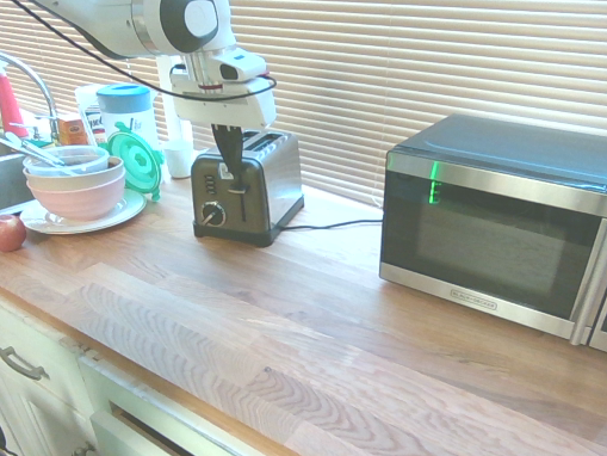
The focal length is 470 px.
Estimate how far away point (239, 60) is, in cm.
72.5
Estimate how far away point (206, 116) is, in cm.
81.3
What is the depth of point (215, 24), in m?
0.670
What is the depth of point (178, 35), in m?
0.624
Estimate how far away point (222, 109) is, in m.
0.787
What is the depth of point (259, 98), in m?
0.736
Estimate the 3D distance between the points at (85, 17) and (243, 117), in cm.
25.1
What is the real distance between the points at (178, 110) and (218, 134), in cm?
8.6
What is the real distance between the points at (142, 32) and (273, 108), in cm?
21.6
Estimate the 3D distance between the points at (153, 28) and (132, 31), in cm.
3.6
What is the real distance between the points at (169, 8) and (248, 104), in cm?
18.3
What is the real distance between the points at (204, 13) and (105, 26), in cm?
13.5
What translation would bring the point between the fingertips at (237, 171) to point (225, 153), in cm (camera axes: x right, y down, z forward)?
-1.6, -2.8, -2.5
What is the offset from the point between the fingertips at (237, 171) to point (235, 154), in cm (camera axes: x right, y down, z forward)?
0.3, -2.3, -3.5
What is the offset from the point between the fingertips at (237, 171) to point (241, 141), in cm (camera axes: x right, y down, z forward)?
1.4, -4.6, -3.8
